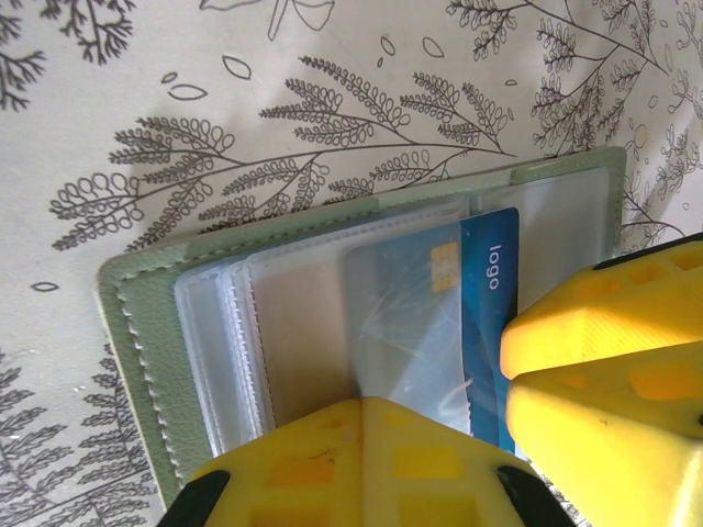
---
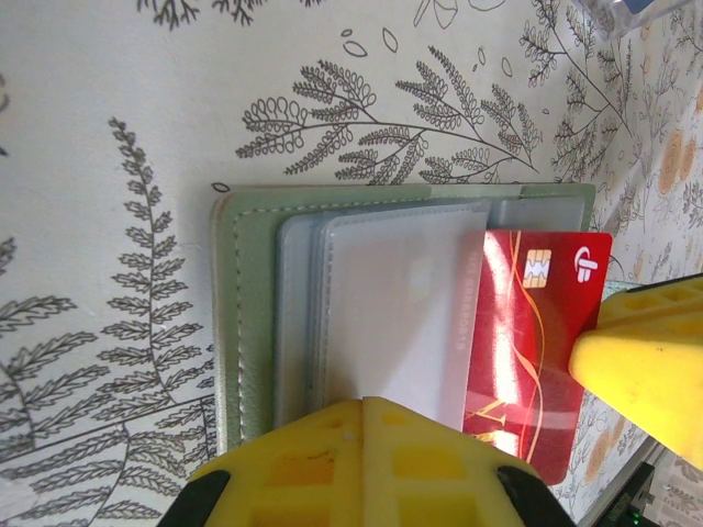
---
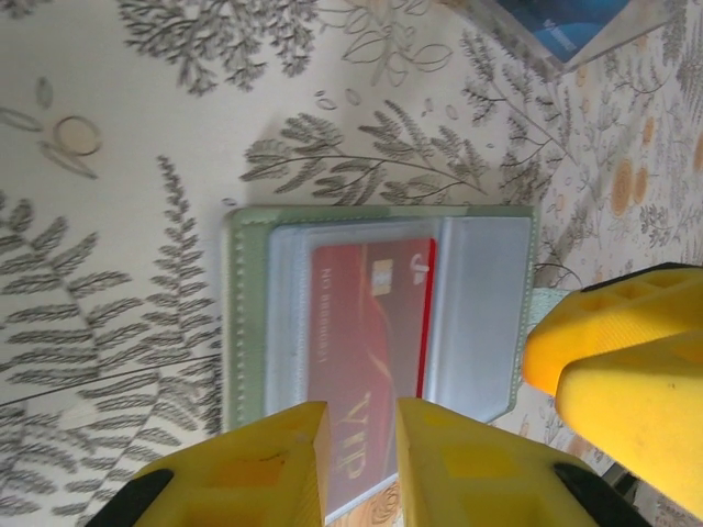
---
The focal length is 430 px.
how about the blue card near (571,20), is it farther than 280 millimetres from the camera no
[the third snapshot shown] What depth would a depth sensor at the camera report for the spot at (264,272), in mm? 105 millimetres
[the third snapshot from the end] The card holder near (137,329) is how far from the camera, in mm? 76 millimetres
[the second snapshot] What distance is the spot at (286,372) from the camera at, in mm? 81 millimetres
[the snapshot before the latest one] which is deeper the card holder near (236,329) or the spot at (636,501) the spot at (636,501)
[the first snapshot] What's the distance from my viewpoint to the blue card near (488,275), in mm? 114 millimetres
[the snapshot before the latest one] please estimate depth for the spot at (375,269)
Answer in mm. 89 millimetres
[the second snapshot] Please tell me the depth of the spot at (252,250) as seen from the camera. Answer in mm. 73 millimetres
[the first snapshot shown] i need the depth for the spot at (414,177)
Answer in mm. 104 millimetres
